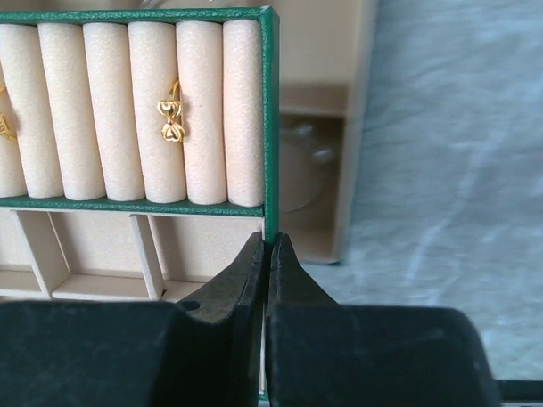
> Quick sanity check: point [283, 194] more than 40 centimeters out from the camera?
No.
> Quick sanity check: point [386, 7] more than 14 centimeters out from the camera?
Yes.
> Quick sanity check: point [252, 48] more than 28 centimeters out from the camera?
No.
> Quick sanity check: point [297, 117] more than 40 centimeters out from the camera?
No.
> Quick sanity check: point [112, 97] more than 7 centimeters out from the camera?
Yes.
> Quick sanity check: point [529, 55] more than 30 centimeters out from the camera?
No.
